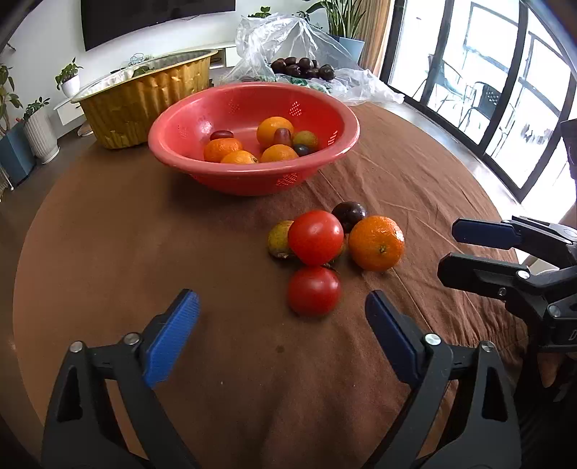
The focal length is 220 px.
(1) Camera-to-gold foil tub seen at [144, 101] range, in cm?
Solution: Approx. 19.7 cm
(2) Not the pixel distance, the real one: how far is the gold foil tub seen at [144, 101] from the yellow-green fruit seen at [279, 237], in cm?
Solution: Approx. 23.7 cm
(3) I'd like the distance from the camera to the yellow-green fruit seen at [279, 237]. Measure in cm.
Solution: Approx. 14.8 cm
(4) farther from camera: the spot at [365, 372] or the dark purple fruit seen at [348, 214]?
Solution: The dark purple fruit seen at [348, 214]
